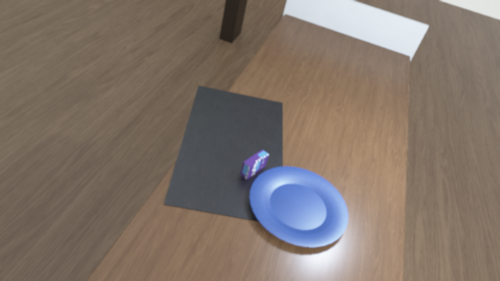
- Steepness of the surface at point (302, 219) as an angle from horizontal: 0°
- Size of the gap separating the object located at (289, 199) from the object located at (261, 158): 2 cm
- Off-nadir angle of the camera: 50°
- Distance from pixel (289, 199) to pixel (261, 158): 14 cm
